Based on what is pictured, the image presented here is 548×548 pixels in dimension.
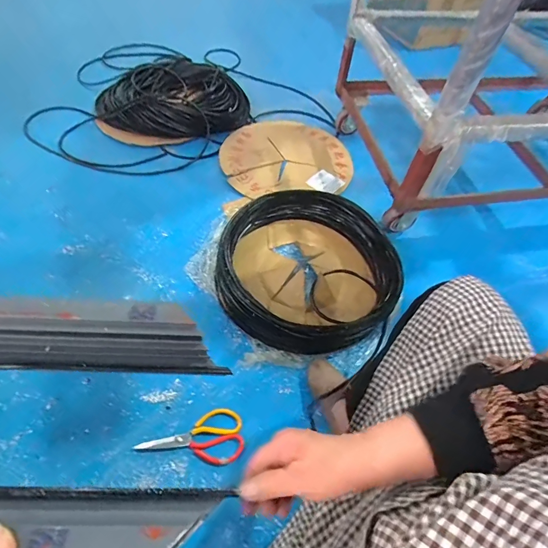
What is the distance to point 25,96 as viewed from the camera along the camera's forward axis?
1.526 meters

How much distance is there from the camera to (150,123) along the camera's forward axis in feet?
4.146

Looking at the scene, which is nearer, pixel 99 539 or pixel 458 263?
pixel 99 539

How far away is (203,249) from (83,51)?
3.985 feet

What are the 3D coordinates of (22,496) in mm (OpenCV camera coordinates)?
(-214, 189, 299)

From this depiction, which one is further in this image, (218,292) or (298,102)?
(298,102)

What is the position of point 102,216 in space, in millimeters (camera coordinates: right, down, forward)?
(-526, -177, 1098)

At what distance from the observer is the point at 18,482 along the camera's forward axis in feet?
2.203

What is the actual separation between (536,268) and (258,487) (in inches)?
48.08

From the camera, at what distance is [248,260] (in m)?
1.035

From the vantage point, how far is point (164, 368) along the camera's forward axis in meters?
0.377

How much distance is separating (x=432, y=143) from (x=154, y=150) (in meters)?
0.893

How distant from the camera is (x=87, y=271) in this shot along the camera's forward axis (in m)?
0.965

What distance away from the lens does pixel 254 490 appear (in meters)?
0.303

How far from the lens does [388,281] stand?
90.1 cm

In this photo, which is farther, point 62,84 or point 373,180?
point 62,84

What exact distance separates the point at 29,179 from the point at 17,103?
2.077 feet

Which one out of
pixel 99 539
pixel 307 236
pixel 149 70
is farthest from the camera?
pixel 149 70

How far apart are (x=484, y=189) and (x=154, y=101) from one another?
3.939 ft

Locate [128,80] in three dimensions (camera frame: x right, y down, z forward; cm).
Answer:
(-55.8, -74.3, 138.7)

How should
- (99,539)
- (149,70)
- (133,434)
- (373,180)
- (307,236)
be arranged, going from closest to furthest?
(99,539) → (133,434) → (307,236) → (373,180) → (149,70)

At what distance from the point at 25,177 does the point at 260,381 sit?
39.03 inches

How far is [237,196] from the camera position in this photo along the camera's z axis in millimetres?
1185
